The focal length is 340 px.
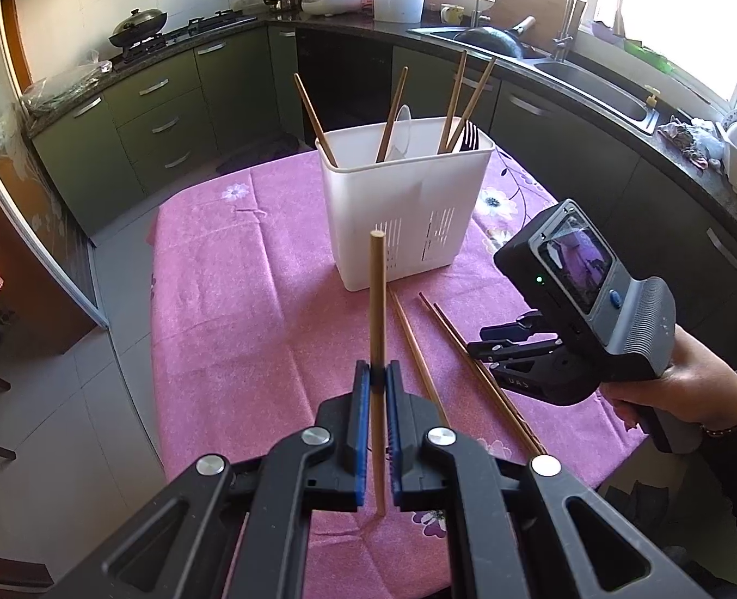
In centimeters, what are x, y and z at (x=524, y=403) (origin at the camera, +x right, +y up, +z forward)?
(14.9, -10.0, 28.6)

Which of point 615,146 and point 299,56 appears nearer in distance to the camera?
point 615,146

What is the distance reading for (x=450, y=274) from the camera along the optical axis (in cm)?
36.9

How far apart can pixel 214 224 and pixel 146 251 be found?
4.175 ft

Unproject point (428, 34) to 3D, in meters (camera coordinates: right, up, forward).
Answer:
(0.192, 0.861, 0.825)

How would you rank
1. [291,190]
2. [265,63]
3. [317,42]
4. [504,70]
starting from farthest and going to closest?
1. [265,63]
2. [317,42]
3. [504,70]
4. [291,190]

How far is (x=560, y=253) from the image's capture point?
0.167 meters

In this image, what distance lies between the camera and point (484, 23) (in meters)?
0.917

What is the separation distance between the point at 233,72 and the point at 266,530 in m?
1.839

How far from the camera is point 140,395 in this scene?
0.970m

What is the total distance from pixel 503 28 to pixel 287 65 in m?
1.021

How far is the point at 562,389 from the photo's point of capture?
6.73 inches

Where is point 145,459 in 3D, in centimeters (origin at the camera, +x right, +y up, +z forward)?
(-74.9, -54.1, 84.7)

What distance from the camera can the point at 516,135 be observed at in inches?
29.80

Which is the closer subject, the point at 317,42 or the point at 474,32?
the point at 474,32

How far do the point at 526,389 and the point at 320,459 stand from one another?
0.169 meters

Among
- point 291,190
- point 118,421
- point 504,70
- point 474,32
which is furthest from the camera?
point 118,421

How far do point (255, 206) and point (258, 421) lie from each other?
292mm

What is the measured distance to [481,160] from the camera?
0.250 m

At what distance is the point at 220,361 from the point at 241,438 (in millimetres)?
81

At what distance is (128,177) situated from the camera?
50.64 inches

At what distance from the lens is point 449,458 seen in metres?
0.072

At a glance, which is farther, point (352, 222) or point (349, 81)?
point (349, 81)
